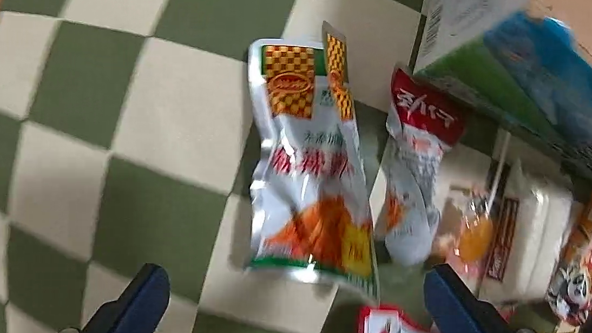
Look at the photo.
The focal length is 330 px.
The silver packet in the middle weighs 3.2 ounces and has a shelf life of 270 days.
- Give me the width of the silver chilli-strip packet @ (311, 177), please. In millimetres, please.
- 60 millimeters
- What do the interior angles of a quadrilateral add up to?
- They add up to 360 degrees.
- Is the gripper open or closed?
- The gripper is open.
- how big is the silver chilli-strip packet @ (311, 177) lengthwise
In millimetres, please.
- 131 millimeters
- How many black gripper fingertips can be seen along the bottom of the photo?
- Two black gripper fingertips can be seen.
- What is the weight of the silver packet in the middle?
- 3.2 ounces
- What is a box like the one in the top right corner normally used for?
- It is normally used for packing and holding goods.
